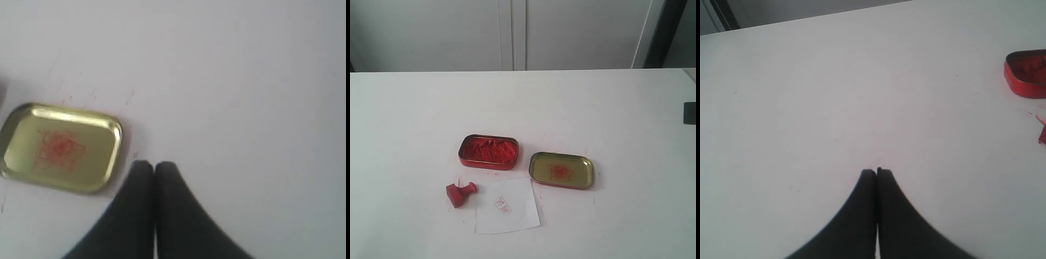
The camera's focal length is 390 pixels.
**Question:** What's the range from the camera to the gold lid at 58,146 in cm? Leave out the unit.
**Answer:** 42.4

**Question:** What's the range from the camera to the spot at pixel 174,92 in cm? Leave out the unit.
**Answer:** 44.8

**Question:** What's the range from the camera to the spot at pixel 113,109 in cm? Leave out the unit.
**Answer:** 44.4

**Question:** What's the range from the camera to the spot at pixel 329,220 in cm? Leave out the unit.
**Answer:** 37.8

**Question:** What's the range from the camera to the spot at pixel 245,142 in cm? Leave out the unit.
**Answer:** 41.7

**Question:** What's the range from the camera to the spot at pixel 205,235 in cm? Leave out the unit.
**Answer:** 7.8

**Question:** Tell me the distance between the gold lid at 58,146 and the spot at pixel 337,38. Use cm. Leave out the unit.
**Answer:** 34.6

